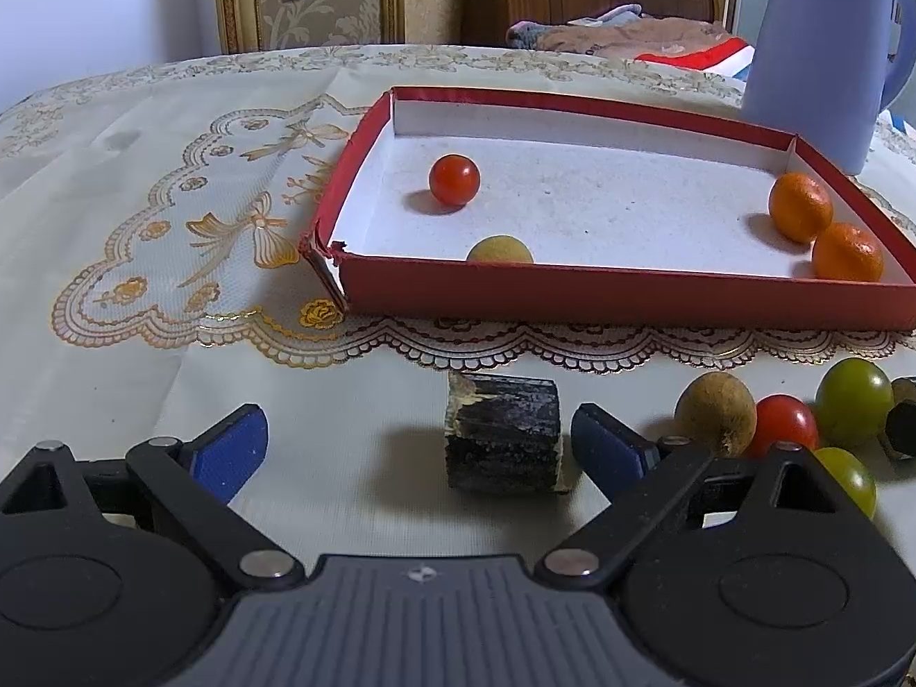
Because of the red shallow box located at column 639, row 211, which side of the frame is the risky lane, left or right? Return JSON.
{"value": "right"}
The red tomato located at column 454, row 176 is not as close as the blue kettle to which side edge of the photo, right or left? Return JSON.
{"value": "right"}
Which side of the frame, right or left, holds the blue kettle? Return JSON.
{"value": "right"}
